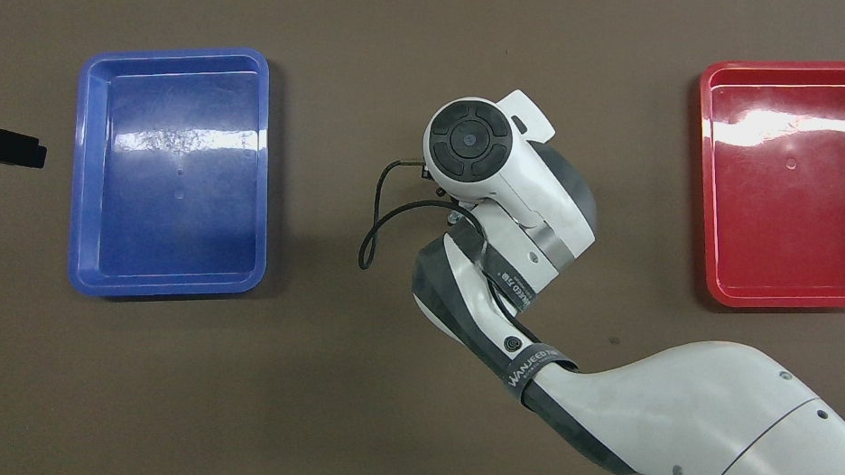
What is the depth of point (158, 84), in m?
0.876
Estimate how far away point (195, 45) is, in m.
0.877
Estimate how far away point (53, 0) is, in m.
0.891
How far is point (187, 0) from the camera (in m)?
0.887
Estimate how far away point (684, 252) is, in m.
0.847
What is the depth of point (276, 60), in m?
0.879
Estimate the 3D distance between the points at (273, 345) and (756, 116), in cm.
73.7
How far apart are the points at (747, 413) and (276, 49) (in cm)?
76.7
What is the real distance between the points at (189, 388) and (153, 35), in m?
0.494
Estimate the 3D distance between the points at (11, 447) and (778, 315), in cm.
103.6
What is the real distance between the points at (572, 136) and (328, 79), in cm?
35.7
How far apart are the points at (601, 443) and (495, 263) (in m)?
0.163
